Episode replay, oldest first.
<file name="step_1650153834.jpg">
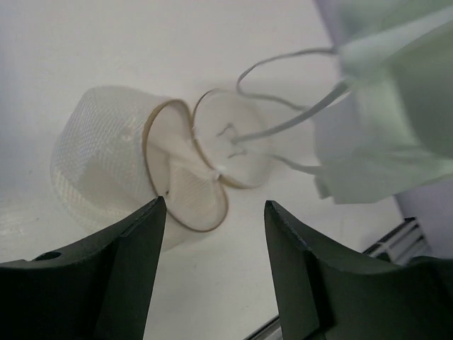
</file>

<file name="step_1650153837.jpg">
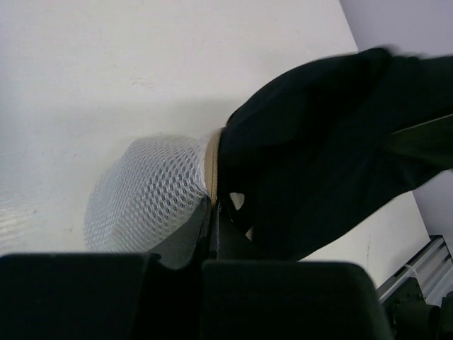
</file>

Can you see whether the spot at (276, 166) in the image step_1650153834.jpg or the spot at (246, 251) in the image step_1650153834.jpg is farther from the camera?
The spot at (276, 166) in the image step_1650153834.jpg.
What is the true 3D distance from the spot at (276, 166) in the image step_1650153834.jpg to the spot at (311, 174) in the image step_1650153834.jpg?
9.1 cm.
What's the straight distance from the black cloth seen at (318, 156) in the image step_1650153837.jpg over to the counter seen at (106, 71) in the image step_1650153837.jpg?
26.8 cm.
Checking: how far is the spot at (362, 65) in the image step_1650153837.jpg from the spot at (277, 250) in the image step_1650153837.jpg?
11.0 cm.
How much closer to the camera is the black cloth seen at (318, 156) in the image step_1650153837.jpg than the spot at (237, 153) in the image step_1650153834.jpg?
28.6 cm.
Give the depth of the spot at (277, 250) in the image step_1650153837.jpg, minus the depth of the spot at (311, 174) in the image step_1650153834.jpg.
-36.4 cm.
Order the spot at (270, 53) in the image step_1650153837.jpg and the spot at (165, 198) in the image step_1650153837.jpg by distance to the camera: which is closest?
The spot at (165, 198) in the image step_1650153837.jpg.
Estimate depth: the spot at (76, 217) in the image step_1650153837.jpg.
26.1 cm.
